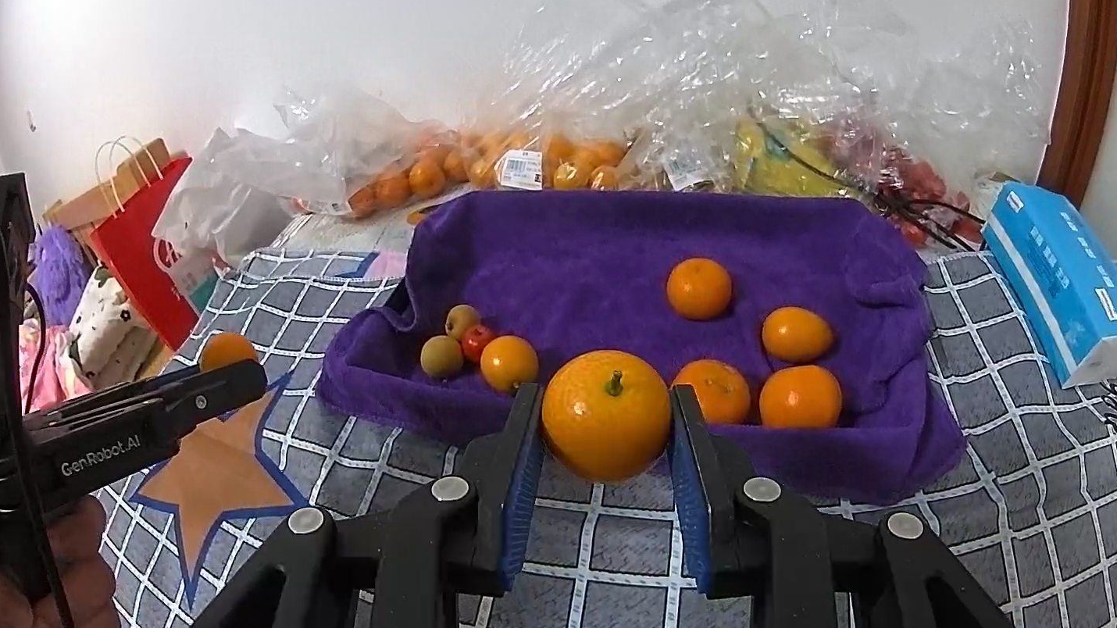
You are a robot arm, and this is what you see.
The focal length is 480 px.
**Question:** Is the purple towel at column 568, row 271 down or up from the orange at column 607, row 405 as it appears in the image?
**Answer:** up

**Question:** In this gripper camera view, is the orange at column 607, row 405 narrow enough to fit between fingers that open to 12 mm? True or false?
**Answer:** false

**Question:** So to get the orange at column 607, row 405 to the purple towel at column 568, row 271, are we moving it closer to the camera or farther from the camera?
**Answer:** farther

